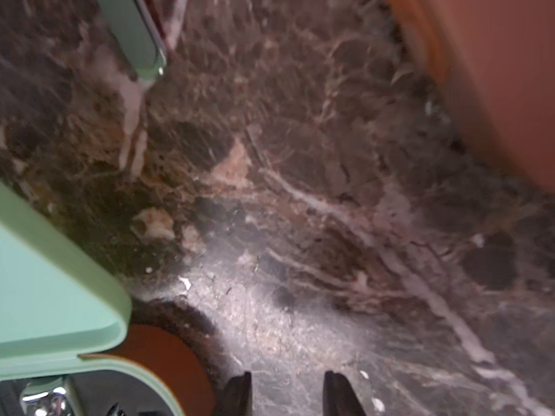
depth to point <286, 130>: 10.4 centimetres
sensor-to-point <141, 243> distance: 12.3 centimetres
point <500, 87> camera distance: 6.7 centimetres
